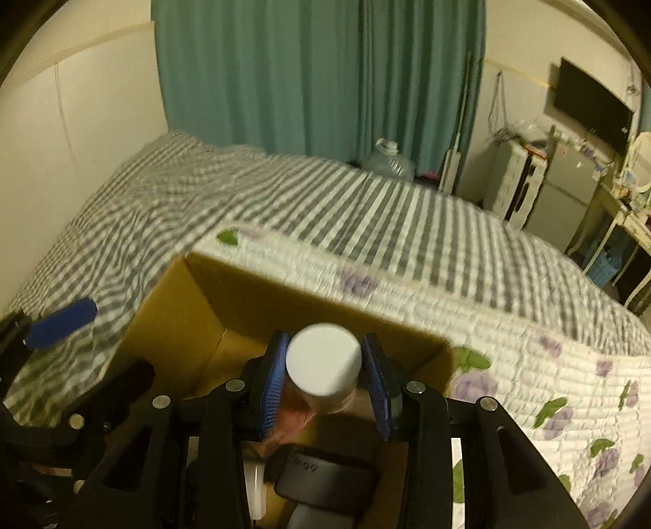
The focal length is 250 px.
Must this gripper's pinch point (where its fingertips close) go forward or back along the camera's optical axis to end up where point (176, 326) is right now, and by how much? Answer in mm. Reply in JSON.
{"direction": "forward", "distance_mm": 28}

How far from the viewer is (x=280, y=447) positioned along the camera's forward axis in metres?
0.15

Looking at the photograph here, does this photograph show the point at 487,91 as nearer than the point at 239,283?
No

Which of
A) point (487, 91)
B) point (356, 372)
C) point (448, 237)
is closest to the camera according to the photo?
point (356, 372)

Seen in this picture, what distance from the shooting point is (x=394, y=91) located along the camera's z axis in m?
1.48

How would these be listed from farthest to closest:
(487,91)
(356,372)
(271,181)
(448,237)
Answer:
(487,91) → (271,181) → (448,237) → (356,372)

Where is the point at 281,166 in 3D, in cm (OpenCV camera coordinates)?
(-8.0, -19.3, 42.0)

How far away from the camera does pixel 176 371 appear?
0.527 ft

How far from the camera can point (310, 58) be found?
98.7 centimetres

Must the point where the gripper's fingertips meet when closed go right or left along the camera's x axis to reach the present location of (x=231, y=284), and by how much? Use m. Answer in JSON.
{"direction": "left", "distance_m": 0.061}

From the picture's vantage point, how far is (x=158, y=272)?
0.22m

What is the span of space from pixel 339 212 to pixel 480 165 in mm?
1778

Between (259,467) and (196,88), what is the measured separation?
1057 millimetres

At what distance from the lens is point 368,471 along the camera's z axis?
0.423 ft

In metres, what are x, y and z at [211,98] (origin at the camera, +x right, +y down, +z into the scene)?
(-0.446, -0.683, 0.728)

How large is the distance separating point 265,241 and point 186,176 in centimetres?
26.6

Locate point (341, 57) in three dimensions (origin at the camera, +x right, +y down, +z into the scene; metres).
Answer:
(0.102, -1.418, 1.193)

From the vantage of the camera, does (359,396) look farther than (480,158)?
No

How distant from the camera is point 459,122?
1.41 metres

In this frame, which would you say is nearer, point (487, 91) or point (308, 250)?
point (308, 250)

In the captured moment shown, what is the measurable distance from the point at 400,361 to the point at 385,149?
4.379ft

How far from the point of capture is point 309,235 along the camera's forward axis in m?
0.29

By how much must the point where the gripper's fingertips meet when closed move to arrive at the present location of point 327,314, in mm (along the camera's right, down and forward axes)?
(0, -14, 6)

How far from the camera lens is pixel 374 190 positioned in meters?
0.36

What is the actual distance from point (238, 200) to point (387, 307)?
9.06 inches

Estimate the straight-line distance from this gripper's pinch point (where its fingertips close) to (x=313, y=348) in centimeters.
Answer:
3.2

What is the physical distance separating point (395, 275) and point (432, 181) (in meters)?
1.93
